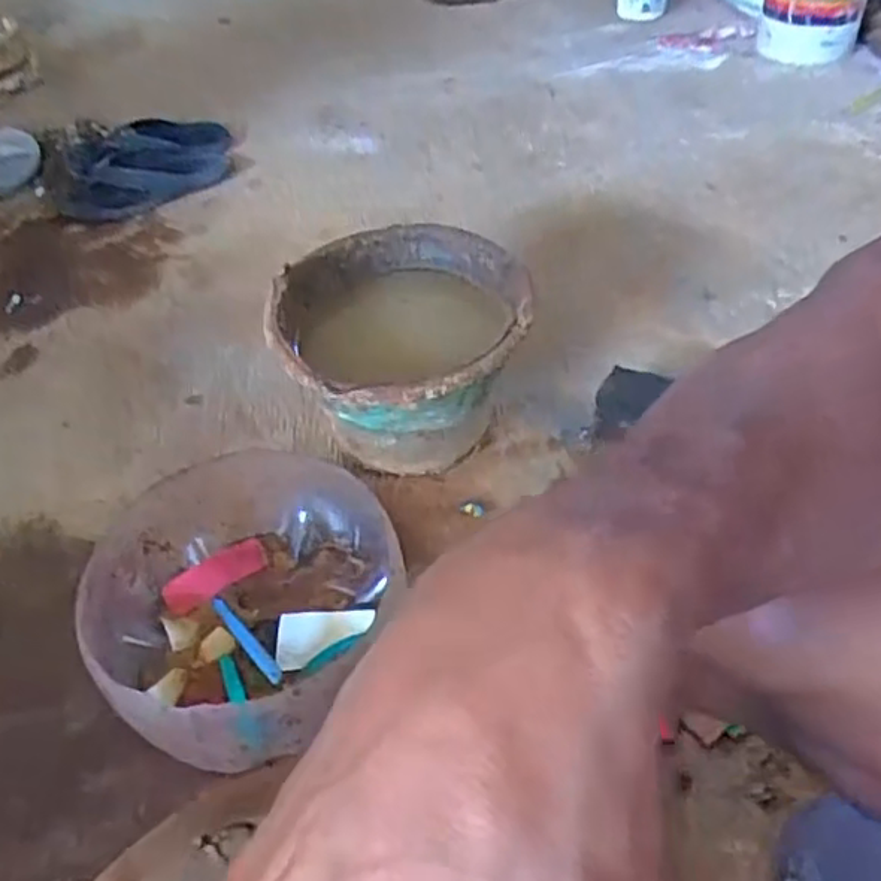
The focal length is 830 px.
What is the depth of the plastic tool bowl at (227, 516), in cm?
68.3
